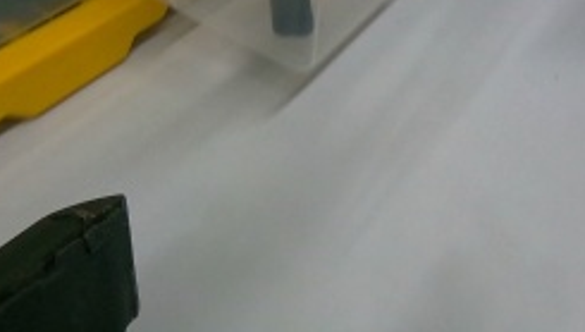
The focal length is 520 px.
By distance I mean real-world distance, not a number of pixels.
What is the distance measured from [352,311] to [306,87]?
4.34 inches

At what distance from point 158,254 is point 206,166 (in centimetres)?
4.2

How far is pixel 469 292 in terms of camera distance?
176 millimetres

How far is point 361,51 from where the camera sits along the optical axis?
0.845 feet

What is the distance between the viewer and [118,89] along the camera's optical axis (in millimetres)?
235

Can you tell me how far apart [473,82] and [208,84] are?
125 mm

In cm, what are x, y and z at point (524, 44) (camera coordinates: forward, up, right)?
(26.7, 6.4, 12.2)

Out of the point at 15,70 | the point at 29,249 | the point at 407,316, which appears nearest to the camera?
the point at 29,249

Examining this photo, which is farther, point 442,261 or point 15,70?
point 15,70

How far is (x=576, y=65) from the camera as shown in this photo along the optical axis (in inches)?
10.13

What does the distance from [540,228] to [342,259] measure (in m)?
0.08

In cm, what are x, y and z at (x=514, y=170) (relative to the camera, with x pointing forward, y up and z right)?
(21.2, -0.2, 9.4)

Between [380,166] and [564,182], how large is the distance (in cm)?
7.9

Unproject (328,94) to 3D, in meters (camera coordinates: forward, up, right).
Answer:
(0.237, 0.032, 0.017)

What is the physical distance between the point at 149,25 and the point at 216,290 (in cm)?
13.5

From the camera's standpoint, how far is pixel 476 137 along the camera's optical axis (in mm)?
223

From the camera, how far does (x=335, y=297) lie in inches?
6.84

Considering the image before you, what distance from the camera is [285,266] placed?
18.1 cm

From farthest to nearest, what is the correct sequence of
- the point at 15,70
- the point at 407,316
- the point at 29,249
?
1. the point at 15,70
2. the point at 407,316
3. the point at 29,249

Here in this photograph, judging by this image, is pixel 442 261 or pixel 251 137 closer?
pixel 442 261

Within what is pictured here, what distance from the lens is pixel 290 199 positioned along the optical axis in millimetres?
200

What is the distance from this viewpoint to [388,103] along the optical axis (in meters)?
0.23
